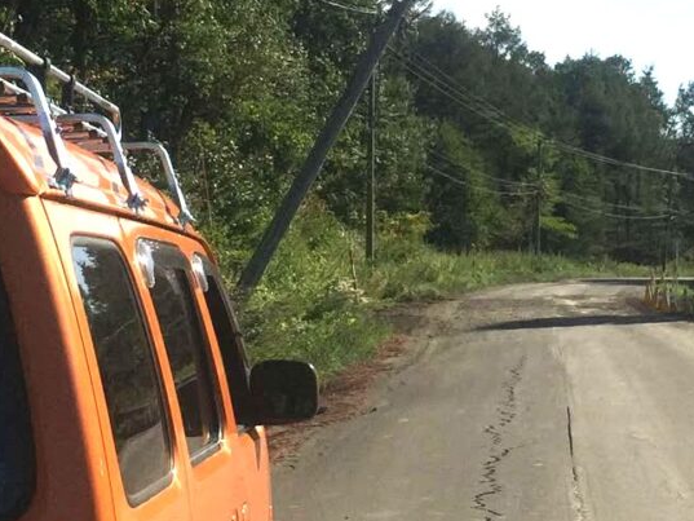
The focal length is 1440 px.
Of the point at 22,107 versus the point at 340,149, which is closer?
the point at 22,107

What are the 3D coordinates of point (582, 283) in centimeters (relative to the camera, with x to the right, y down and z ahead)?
(1283, 126, 7839)

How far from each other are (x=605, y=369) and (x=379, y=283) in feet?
70.7

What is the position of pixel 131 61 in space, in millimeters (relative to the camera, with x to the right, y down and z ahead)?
(-3695, -3411, 24571)

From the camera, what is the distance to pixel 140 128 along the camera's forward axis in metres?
25.0

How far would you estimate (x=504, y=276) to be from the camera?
79.0 meters

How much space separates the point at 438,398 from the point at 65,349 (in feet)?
56.9

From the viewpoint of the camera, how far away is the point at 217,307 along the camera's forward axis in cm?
522

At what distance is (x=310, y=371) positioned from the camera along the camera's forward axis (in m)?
4.94

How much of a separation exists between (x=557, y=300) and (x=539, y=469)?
139ft

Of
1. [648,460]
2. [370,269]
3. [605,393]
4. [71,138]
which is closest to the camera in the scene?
[71,138]

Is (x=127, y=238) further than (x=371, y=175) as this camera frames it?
No

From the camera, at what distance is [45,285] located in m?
2.66

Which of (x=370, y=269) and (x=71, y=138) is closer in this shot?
(x=71, y=138)

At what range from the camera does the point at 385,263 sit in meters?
53.2

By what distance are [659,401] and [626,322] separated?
75.8 feet

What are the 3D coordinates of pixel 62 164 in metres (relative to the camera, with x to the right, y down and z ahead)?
(-0.57, -0.19, 2.90)

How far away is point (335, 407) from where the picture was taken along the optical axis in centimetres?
1926

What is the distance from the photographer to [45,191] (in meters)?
2.80

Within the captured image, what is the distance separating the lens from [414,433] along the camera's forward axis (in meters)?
16.1

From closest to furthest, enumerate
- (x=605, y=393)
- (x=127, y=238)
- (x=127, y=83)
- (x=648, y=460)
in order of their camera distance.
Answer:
1. (x=127, y=238)
2. (x=648, y=460)
3. (x=605, y=393)
4. (x=127, y=83)

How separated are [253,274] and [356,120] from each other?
120 feet

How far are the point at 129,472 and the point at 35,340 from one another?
1.38 ft
